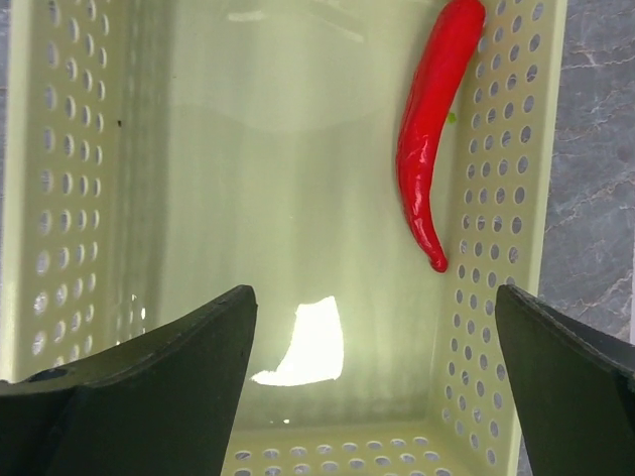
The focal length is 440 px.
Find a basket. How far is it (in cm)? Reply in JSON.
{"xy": [205, 111], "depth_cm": 23.1}
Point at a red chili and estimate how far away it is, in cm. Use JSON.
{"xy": [455, 35], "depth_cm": 23.8}
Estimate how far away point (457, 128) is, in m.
0.273
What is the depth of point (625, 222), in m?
0.326
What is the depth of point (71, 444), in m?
0.060
